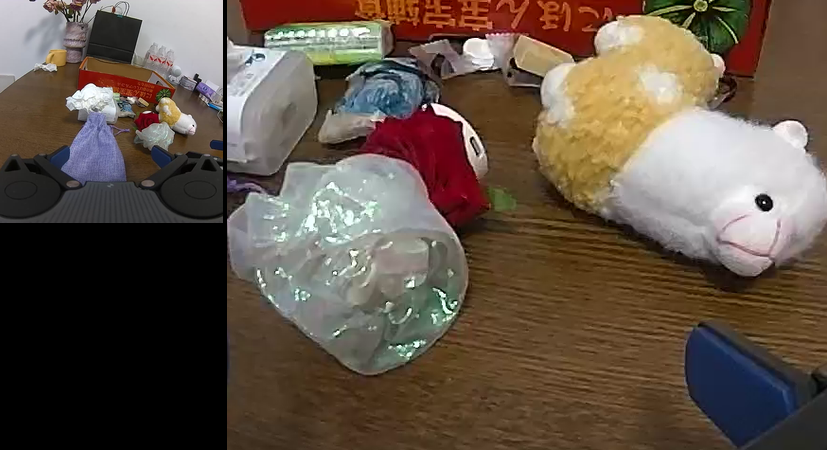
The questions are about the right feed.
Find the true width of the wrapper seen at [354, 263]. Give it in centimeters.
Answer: 7.4 cm
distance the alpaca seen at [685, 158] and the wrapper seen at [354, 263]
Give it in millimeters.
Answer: 122 mm
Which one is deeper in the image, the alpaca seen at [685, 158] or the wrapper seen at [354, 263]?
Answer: the alpaca
